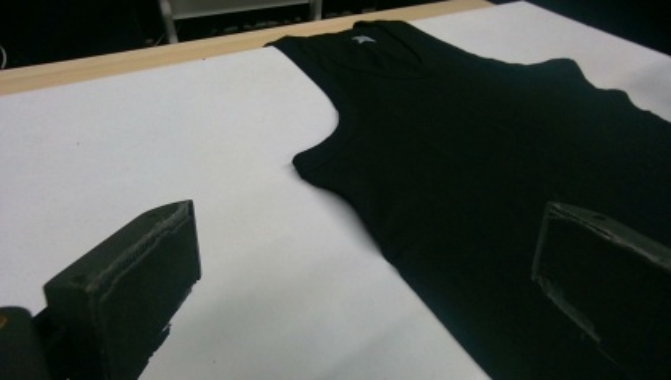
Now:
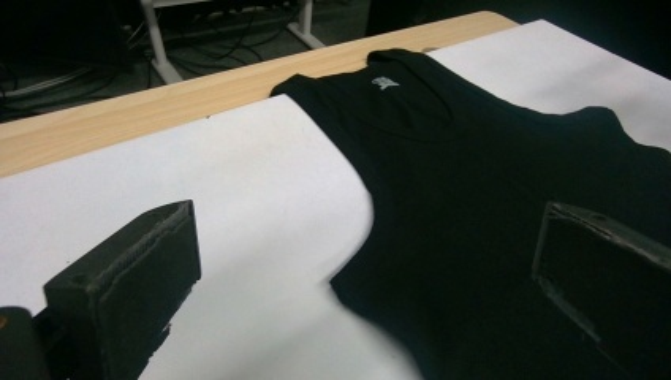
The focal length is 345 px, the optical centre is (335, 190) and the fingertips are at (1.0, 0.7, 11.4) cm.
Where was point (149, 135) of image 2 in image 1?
[152, 69]
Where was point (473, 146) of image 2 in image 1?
[437, 83]
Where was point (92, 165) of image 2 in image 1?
[102, 86]
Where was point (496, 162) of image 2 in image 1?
[457, 94]
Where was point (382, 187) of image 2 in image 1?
[349, 106]
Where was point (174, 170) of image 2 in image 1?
[171, 91]
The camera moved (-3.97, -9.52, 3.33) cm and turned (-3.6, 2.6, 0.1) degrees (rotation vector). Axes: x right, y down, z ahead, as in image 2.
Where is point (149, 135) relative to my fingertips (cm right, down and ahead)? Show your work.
In image 1: (152, 69)
Lens distortion: small
Corrected for the turn = (152, 69) rotated by (3.6, -2.6, -0.1) degrees = (126, 41)
Disparity in y = 41 - 135 = -94 px
Pixels from centre = 41 - 190 = -149 px
Depth = (focal length * move down - pixels from centre * move ahead) / disparity = (345 * (-9.52) - (-149) * 3.33) / (-94) = (-3284.4 - (-496.17)) / (-94) = -2788.23 / (-94) = 29.7 cm
Right of the camera ≈ -16.2 cm
Down from the camera ≈ -4.8 cm
Offset = (right, down, depth) - fingertips = (-16.2, -4.8, 29.7) - (1.0, 0.7, 11.4) = (-17.2, -5.5, 18.3) cm
Would closing now pinch that exact spot? no
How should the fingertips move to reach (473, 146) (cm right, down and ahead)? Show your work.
In image 1: (437, 83)
Lens distortion: small
Corrected for the turn = (437, 83) rotated by (3.6, -2.6, -0.1) degrees = (422, 60)
Disparity in y = 60 - 146 = -86 px
Pixels from centre = 60 - 190 = -130 px
Depth = (focal length * move down - pixels from centre * move ahead) / disparity = (345 * (-9.52) - (-130) * 3.33) / (-86) = (-3284.4 - (-432.9)) / (-86) = -2851.5 / (-86) = 33.2 cm
Right of the camera ≈ 13.4 cm
Down from the camera ≈ -4.2 cm
Offset = (right, down, depth) - fingertips = (13.4, -4.2, 33.2) - (1.0, 0.7, 11.4) = (12.4, -4.9, 21.8) cm
Would closing now pinch that exact spot? no
